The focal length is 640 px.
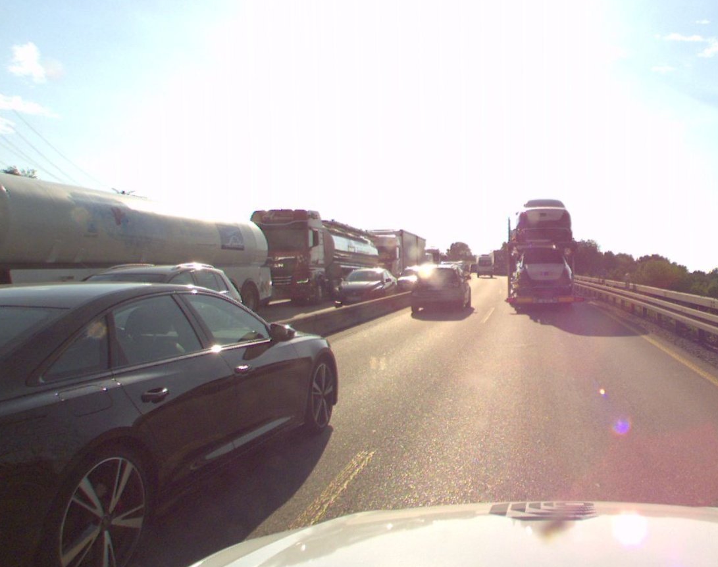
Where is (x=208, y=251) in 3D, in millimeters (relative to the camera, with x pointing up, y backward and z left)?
(853, -18668, 3693)

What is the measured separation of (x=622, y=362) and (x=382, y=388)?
149 inches

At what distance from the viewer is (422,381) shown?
8.64 m

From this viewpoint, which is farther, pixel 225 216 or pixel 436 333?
pixel 225 216

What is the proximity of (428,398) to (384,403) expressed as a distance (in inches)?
20.7

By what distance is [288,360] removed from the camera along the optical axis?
5355mm

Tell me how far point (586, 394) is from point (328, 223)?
2376 cm

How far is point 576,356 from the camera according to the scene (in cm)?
1022

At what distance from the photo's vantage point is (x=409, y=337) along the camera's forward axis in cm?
1412

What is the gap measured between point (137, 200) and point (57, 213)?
10.3 feet

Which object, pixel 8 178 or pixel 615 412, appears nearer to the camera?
pixel 615 412

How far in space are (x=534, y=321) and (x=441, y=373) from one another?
850 cm

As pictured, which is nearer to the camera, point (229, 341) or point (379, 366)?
point (229, 341)

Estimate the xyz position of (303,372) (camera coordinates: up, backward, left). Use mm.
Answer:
(-773, -5980, 415)

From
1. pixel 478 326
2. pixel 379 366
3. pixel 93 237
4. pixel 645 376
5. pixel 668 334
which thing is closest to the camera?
pixel 645 376

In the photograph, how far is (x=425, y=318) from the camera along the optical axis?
19154 mm

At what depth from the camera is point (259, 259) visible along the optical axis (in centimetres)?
2204

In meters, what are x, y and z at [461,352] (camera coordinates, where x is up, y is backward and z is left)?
(-1.23, -11.21, -1.85)

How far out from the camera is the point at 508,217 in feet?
78.7

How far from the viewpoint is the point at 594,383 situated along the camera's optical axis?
7.76 metres

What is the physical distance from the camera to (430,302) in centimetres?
1998

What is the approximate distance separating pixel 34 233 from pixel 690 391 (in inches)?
445

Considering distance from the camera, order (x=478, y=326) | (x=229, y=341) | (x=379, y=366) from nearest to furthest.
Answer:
1. (x=229, y=341)
2. (x=379, y=366)
3. (x=478, y=326)
